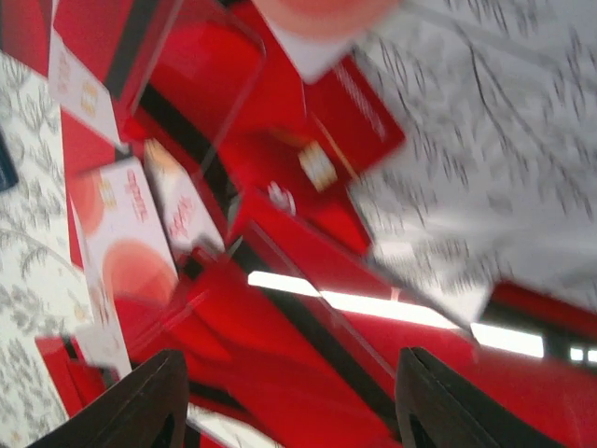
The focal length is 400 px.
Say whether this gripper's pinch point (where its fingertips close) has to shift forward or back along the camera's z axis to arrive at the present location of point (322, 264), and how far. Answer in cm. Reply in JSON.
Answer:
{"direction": "forward", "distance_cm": 3.8}

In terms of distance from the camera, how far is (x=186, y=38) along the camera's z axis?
5.19 inches

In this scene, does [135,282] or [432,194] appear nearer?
[432,194]

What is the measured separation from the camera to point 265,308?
0.149 metres

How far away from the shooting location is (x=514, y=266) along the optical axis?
10.7cm

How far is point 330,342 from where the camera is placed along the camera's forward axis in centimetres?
14.0

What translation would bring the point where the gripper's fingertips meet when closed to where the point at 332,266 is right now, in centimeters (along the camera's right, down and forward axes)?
(1.2, -2.1, 3.7)

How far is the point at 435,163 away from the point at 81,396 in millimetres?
255

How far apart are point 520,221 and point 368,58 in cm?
5.8

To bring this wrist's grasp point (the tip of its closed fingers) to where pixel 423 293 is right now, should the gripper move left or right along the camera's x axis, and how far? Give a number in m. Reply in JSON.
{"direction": "right", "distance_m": 0.038}

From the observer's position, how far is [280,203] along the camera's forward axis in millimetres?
134

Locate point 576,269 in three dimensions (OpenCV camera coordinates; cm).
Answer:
(6.9, 1.1, 10.0)

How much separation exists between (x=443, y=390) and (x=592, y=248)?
5.8 centimetres

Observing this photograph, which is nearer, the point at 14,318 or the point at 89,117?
the point at 89,117

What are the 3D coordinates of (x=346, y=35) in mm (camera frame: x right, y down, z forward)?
(13, -51, 108)

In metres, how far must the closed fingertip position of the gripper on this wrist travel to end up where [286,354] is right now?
0.058

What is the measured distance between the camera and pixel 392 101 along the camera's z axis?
0.359 feet

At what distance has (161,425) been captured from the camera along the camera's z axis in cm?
7.7

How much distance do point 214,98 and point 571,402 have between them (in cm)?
13.8

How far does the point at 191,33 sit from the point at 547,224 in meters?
0.119

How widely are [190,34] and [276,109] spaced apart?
4.0 centimetres

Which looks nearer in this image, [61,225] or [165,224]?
[165,224]

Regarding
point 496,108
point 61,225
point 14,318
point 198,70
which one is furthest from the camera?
point 14,318

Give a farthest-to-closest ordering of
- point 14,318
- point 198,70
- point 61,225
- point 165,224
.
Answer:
point 14,318
point 61,225
point 165,224
point 198,70

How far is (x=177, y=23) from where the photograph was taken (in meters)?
0.132

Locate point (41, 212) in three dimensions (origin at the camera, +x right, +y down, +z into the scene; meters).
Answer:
(-0.138, -0.006, 0.210)

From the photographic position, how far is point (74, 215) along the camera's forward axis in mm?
194
